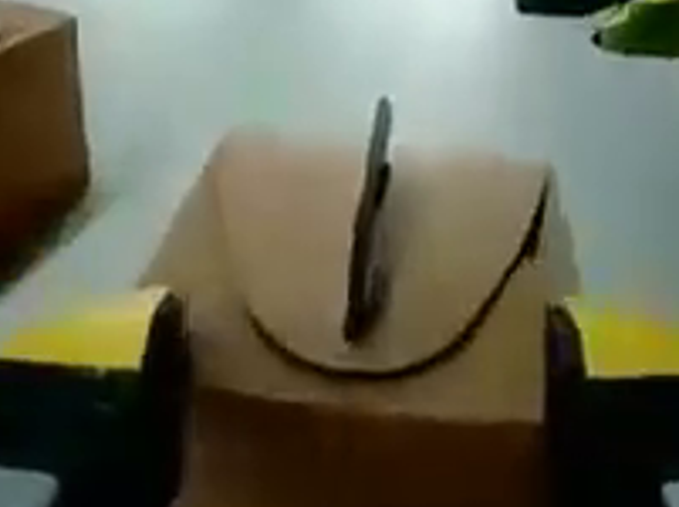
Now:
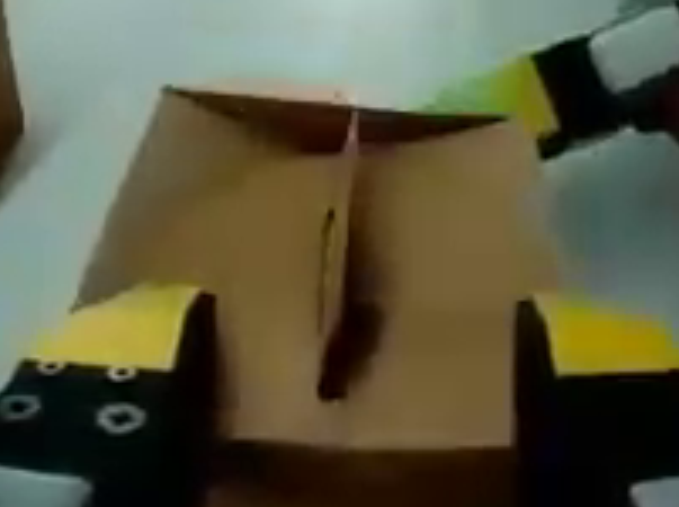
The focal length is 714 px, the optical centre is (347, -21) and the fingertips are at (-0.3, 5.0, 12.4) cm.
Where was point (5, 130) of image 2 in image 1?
[72, 184]
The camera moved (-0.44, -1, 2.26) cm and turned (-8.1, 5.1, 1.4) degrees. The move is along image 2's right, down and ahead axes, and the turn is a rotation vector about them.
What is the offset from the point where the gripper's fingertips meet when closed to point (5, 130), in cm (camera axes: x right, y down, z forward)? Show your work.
In image 1: (72, 184)
Lens distortion: too large to triangulate
Depth by eye: about 26.8 cm
Right of the camera: about -14.2 cm
Down from the camera: about 6.3 cm
Offset = (right, down, depth) - fingertips = (-14.2, 6.3, 26.8) - (-0.3, 5.0, 12.4) = (-13.9, 1.3, 14.4) cm
Is that point where the fingertips would close? no
